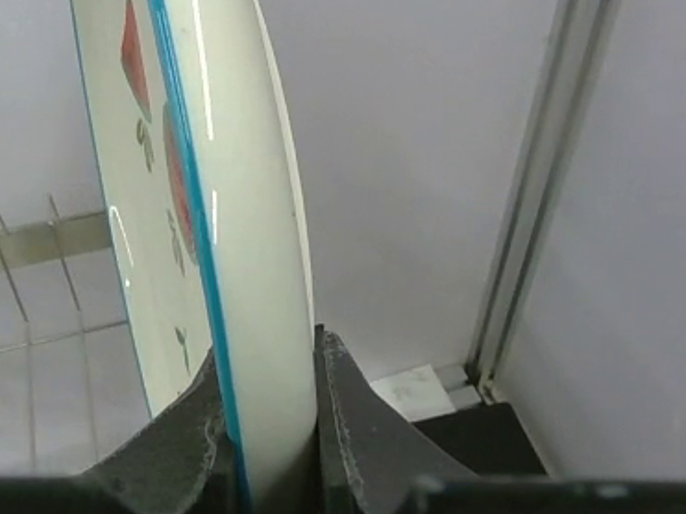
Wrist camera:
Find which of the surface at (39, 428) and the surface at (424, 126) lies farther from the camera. surface at (39, 428)
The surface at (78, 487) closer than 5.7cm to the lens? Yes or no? Yes
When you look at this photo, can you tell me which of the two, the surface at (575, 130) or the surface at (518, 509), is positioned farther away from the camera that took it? surface at (575, 130)
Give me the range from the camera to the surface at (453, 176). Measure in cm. 59.0
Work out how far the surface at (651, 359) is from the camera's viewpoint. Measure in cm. 55.3
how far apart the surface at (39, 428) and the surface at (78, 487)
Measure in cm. 65.4
